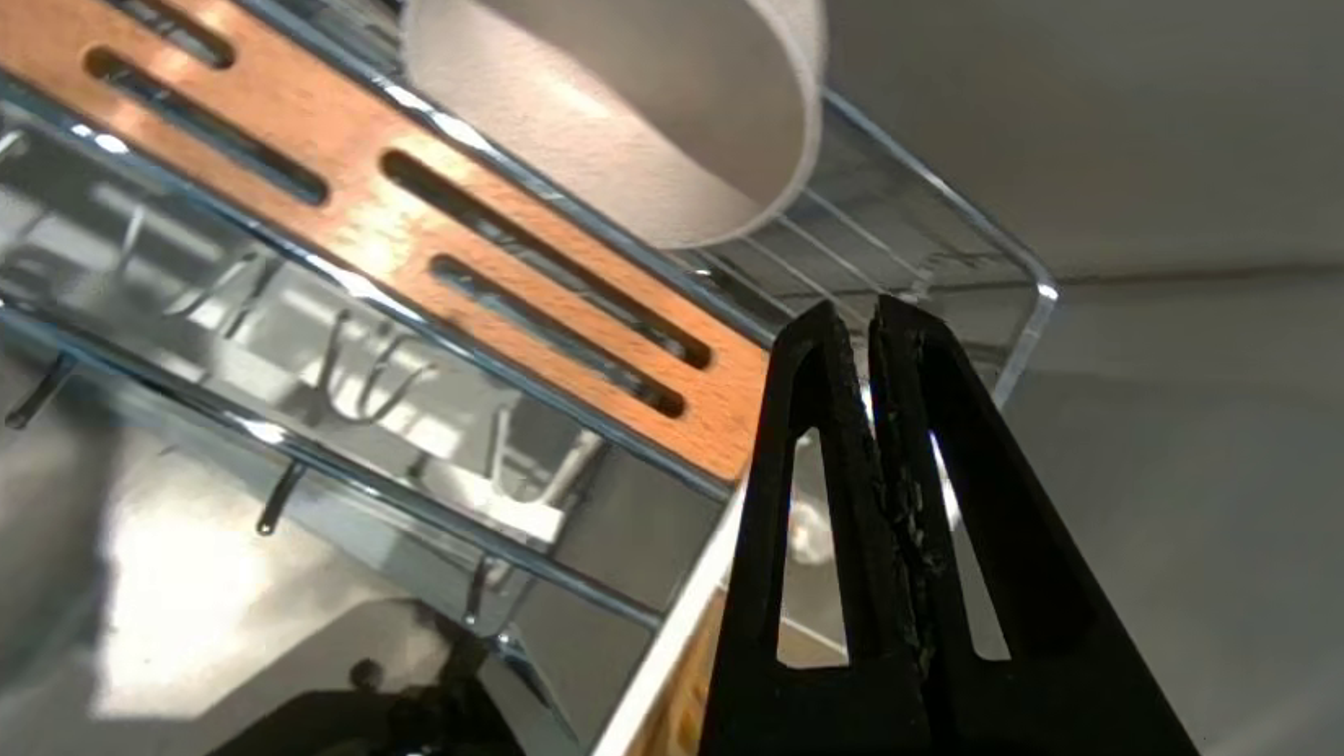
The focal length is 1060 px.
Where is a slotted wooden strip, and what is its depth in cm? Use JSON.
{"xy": [8, 7], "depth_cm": 25.8}
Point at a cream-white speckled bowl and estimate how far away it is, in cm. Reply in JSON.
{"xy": [566, 64], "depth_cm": 32.1}
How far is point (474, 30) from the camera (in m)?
0.305
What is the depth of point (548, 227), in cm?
30.2
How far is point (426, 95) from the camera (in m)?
0.302
